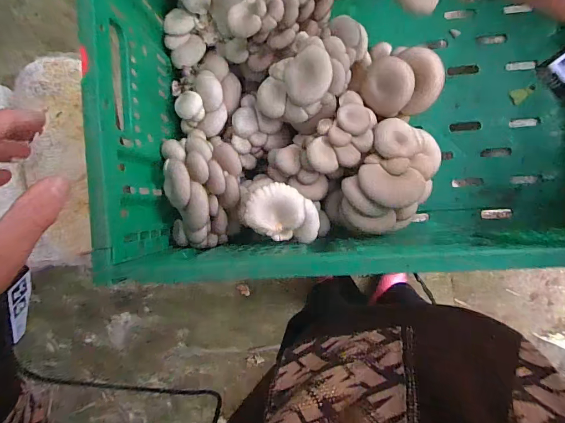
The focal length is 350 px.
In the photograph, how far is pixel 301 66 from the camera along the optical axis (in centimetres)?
39.0

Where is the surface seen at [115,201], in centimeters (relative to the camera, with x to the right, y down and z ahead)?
(-15.5, -1.0, 32.9)

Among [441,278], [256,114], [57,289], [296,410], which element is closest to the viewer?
[296,410]

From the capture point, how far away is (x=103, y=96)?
0.318m

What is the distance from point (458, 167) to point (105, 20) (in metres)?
0.468

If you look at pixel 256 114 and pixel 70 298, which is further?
pixel 70 298

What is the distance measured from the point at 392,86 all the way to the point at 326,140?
0.104 metres

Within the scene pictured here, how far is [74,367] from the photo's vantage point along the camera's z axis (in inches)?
55.20

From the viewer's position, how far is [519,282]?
1.283m

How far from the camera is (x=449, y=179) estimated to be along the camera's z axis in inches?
19.97

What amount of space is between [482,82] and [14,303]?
0.578m

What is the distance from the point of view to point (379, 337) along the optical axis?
11.34 inches

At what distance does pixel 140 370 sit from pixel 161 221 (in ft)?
4.179

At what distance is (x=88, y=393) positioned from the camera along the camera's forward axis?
1419 mm

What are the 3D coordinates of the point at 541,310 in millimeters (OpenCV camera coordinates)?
(947, 362, 1294)

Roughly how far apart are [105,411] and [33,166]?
4.178ft

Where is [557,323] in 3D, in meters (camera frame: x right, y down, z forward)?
(1.016, 0.415, 1.308)

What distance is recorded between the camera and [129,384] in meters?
1.450

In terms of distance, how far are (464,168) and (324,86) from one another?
26.3cm

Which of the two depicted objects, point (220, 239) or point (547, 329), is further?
point (547, 329)

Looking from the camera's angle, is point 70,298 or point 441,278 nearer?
point 441,278

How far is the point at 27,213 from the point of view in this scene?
7.93 inches

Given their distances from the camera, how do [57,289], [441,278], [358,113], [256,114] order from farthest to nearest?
[57,289] > [441,278] > [256,114] > [358,113]
